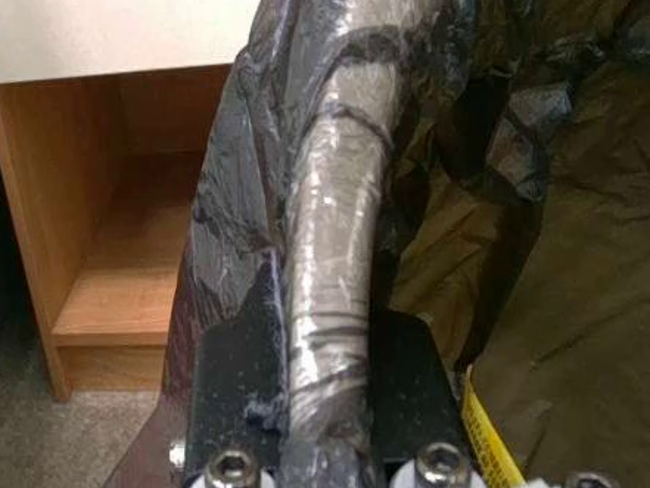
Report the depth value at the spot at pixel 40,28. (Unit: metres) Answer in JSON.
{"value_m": 0.579}

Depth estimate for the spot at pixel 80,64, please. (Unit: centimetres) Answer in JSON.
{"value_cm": 59.0}

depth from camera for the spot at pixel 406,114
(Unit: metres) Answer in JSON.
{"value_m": 0.140}

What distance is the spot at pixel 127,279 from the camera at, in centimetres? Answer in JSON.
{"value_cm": 76.0}

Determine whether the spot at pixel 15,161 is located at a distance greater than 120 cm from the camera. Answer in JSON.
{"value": false}

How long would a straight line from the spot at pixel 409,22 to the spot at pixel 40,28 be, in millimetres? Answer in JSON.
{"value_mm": 521}

